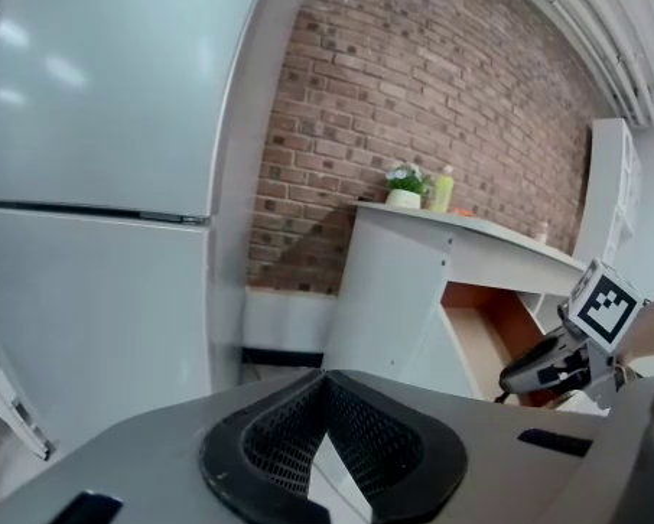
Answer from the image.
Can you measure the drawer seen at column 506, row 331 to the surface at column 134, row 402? Roughly 73.3 centimeters.
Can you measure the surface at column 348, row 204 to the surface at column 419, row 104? Roughly 50.4 centimeters.
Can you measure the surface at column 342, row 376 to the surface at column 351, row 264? Roughly 62.0 centimeters.
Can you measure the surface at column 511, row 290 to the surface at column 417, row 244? Roughly 30.8 centimeters.
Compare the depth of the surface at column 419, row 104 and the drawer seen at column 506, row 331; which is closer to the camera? The drawer seen at column 506, row 331.
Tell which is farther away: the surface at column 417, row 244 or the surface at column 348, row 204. The surface at column 348, row 204.
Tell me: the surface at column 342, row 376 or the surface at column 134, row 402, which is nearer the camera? The surface at column 342, row 376.
